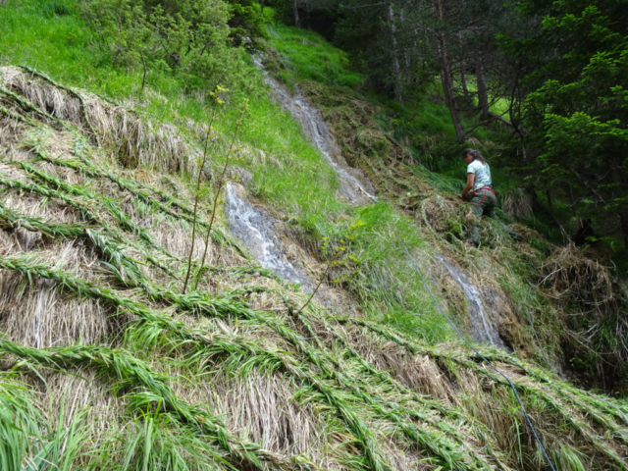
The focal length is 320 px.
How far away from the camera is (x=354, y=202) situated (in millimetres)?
6609

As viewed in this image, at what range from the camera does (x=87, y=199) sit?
2.69 m

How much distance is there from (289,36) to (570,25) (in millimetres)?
14451

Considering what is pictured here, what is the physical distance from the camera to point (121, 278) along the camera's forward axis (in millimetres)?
2195

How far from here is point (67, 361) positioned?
1.58 m

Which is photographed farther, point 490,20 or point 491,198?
point 490,20

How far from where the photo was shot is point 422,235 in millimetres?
5887

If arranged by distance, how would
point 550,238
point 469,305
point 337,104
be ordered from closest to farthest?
1. point 469,305
2. point 550,238
3. point 337,104

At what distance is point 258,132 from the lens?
6.29 m

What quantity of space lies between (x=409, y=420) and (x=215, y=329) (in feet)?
4.83

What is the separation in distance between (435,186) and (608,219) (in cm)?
324

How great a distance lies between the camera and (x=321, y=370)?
2.25 m

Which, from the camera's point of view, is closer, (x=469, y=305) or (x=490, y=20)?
(x=469, y=305)

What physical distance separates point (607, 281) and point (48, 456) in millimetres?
6957

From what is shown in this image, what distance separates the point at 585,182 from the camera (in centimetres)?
536

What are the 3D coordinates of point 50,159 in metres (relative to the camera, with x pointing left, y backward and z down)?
(2.42, -2.94, -0.70)

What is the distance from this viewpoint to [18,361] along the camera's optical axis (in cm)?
146

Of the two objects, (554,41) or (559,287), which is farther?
(554,41)

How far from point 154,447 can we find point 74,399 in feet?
1.52

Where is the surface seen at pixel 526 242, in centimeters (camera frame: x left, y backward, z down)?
(-425, -639, 15)

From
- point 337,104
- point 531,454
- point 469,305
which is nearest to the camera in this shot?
point 531,454

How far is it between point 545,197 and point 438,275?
20.8 feet

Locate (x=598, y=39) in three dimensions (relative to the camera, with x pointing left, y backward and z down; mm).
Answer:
(-4579, -5148, -3155)
